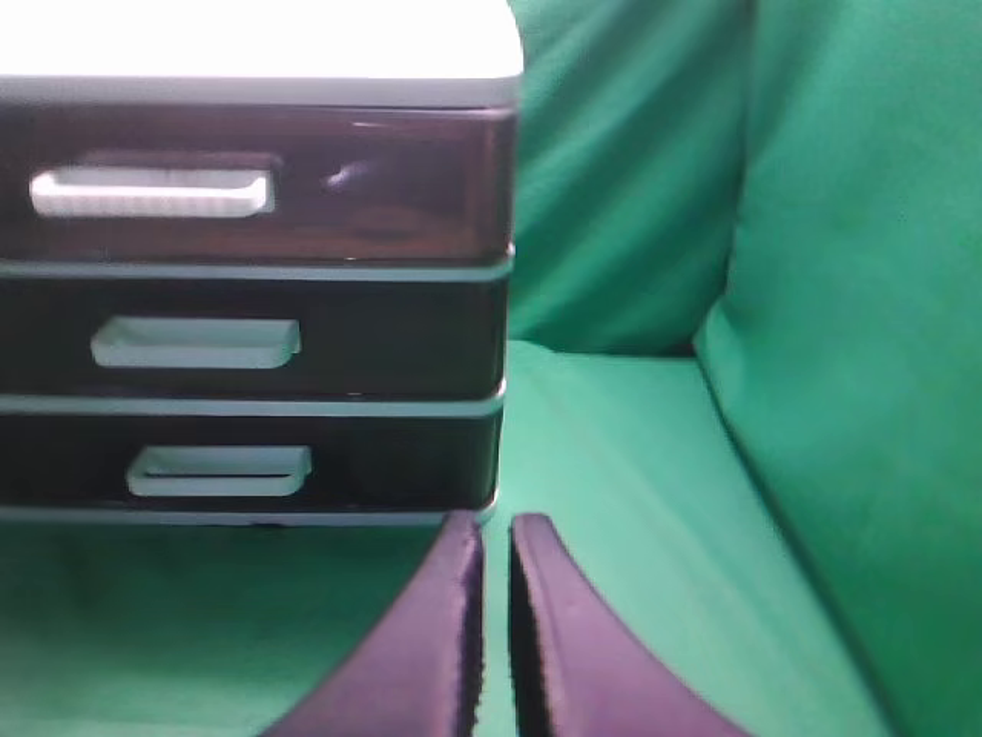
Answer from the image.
- dist the white bar handle at 151,192 to the drawer at 261,183: 5 centimeters
- the white bar handle at 151,192_width: 2 centimeters
